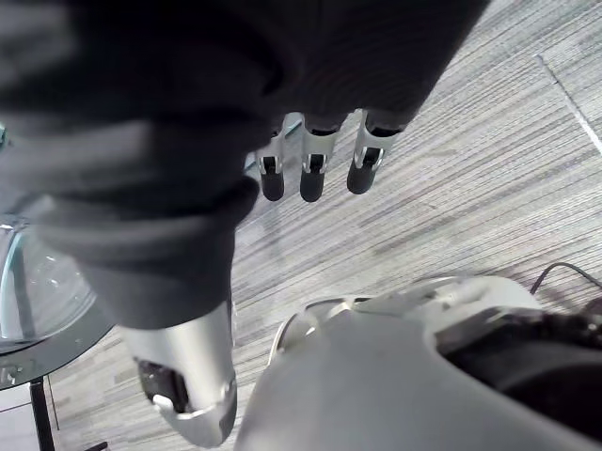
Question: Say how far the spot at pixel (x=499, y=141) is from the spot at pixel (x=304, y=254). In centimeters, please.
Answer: approximately 44.2 centimeters

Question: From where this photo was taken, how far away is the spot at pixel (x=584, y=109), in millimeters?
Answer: approximately 464 millimeters

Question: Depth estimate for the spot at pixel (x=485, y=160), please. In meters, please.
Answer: approximately 0.524 meters

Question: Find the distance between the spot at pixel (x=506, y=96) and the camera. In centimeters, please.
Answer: approximately 51.6 centimeters

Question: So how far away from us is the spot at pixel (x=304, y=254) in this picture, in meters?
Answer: approximately 0.674 meters

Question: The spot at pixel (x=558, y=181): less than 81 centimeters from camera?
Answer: yes

